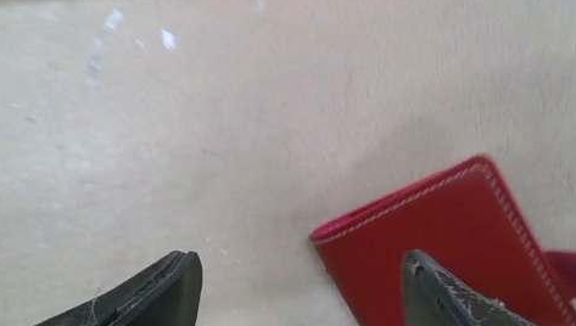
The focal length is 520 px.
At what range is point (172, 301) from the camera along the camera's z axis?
12.3cm

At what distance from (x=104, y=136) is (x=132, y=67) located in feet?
0.095

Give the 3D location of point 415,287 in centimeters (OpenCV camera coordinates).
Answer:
(3.2, 3.1, 12.8)

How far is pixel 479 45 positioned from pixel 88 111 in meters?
0.158

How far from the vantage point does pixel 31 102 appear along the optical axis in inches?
8.13

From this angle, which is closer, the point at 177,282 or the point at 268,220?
the point at 177,282

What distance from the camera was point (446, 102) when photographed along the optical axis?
0.693 feet

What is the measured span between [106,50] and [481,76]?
15.0cm

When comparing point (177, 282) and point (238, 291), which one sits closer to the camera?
point (177, 282)

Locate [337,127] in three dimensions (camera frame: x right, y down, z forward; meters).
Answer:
(0.020, -0.014, 0.210)

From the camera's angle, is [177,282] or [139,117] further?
[139,117]

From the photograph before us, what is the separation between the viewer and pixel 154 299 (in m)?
0.109

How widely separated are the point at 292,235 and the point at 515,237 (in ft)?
0.298

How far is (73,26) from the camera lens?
207mm

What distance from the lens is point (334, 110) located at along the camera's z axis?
210 millimetres

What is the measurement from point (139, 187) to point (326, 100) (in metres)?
0.081

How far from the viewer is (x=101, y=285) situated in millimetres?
208

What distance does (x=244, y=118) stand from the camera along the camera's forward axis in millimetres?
209

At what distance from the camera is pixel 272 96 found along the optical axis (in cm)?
20.9

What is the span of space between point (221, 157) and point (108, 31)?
65 millimetres

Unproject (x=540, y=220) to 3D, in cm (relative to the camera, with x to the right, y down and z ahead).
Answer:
(10.7, 2.4, 21.3)
